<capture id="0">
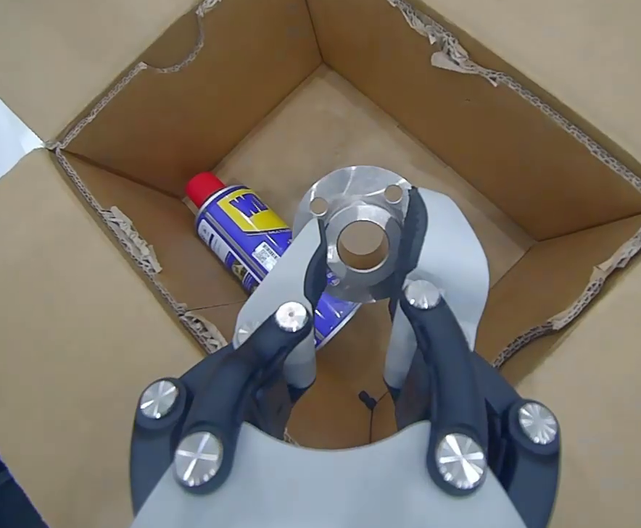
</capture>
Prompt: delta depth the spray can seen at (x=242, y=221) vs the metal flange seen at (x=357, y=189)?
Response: Around 16.4 centimeters, I think.

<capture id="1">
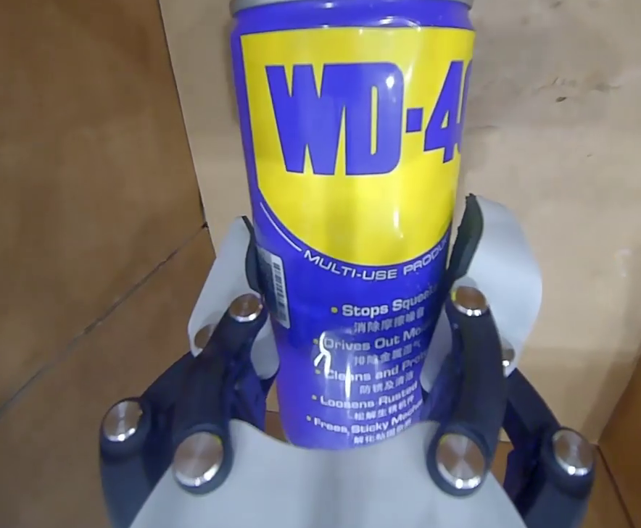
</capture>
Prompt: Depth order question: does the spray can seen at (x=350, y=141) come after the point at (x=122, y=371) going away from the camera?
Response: no

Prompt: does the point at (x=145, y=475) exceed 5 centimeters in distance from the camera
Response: yes

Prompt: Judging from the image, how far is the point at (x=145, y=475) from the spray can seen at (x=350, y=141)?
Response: That's roughly 7.7 centimeters.

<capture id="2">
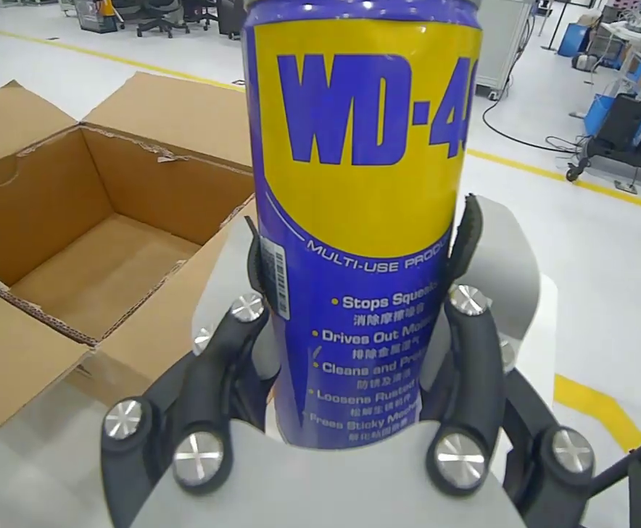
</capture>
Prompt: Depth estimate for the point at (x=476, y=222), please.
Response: Close to 9.5 centimeters.

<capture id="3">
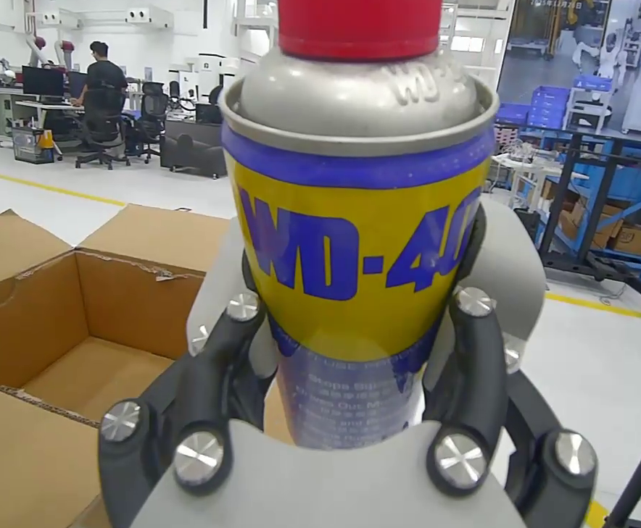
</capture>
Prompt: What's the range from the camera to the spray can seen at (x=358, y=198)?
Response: 6.4 centimeters from the camera.

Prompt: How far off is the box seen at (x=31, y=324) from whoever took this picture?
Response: It's 46.9 centimeters away.

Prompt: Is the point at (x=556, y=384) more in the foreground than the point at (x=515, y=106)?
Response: yes

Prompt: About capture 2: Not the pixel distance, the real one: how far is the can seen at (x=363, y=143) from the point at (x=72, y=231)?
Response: approx 56.5 centimeters

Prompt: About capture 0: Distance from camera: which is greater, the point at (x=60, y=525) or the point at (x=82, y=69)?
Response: My answer is the point at (x=82, y=69).

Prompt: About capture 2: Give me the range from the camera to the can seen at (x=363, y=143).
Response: Roughly 7.3 centimeters.

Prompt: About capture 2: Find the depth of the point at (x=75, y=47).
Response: About 316.0 centimeters.

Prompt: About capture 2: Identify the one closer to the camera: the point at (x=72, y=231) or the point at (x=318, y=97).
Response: The nearer one is the point at (x=318, y=97).

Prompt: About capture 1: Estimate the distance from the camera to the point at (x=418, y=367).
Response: The camera is 10.9 centimeters from the point at (x=418, y=367).

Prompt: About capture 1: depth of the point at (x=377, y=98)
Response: Around 6.4 centimeters.

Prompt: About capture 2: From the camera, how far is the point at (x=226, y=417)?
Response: Maybe 7.2 centimeters.

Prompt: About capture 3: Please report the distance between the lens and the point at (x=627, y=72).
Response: Close to 177.3 centimeters.

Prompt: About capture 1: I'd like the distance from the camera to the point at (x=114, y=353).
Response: Roughly 12.3 centimeters.

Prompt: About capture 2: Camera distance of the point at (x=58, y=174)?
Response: It's about 45.5 centimeters away.

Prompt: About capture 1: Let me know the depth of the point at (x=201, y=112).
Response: Its depth is about 14.0 centimeters.

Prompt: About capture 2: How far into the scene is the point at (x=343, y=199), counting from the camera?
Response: The depth is 8.0 centimeters.

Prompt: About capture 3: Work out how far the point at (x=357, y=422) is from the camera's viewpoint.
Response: 10.8 centimeters, roughly.

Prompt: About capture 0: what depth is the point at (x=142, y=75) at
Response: About 22.9 centimeters from the camera.

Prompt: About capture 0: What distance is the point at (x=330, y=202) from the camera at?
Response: Roughly 12.9 centimeters from the viewpoint.

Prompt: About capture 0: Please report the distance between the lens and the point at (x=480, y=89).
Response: About 19.6 centimeters from the camera.

